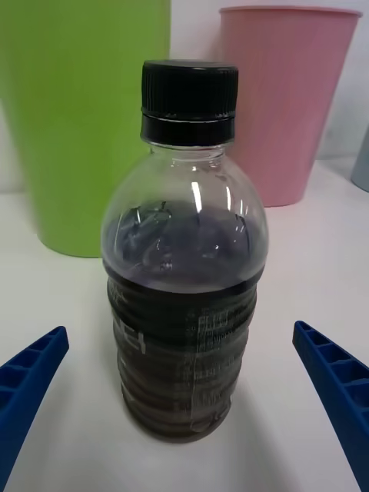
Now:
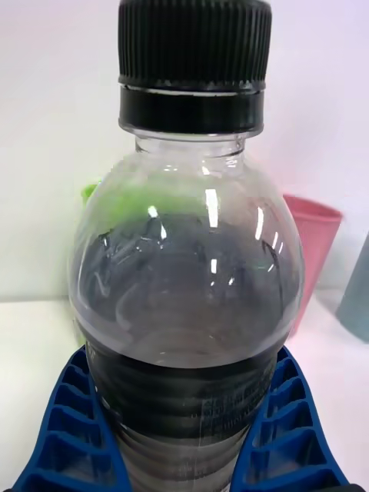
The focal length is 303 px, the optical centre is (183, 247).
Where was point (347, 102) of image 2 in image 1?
out of view
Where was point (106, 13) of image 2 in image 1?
out of view
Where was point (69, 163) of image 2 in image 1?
out of view
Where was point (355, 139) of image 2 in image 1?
out of view
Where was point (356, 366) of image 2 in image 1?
out of view
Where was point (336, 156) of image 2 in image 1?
out of view
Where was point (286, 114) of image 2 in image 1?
out of view
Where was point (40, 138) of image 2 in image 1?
out of view
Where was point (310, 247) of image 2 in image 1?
[316, 60]
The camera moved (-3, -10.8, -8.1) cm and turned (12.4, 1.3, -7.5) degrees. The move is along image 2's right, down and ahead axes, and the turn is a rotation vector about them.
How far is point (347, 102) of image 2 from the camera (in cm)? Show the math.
In image 1: out of view, so can't triangulate
Depth by eye ≈ 55.0 cm
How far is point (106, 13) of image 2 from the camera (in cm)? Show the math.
In image 1: out of view, so can't triangulate
Depth by eye ≈ 38.4 cm
